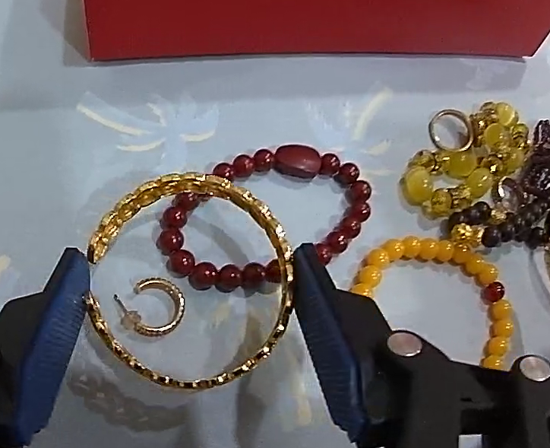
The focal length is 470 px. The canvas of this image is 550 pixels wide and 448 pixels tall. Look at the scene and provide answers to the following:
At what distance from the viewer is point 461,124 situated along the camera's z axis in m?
0.197

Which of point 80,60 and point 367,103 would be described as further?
point 367,103

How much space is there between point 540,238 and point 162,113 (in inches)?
6.36

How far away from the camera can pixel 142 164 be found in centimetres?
15.2

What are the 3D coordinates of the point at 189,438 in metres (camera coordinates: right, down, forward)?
(-0.021, 0.061, 0.121)

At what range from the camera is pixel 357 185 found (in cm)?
16.3

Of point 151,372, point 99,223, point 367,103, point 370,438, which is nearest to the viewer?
point 370,438

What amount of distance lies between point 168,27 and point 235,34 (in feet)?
0.089

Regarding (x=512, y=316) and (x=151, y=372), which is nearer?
(x=151, y=372)

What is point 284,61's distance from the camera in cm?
18.7

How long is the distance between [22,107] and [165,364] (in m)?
0.105

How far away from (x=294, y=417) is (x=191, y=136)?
10.1 cm

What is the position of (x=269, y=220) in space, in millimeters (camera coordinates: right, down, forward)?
(-2, -1, 133)

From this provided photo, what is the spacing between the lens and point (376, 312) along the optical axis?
0.315ft

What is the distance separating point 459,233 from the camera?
0.160 m

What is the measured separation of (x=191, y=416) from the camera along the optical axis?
0.124 m

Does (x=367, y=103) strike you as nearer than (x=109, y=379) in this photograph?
No

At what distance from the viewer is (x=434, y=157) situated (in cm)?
17.7

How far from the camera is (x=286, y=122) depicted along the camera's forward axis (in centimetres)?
17.4

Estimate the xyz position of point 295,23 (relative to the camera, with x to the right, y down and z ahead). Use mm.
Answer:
(10, -77, 170)

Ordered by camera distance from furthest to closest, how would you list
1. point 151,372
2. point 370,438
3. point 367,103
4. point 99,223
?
point 367,103, point 99,223, point 151,372, point 370,438

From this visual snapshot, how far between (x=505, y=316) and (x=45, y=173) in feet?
0.557

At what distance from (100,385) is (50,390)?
45 mm
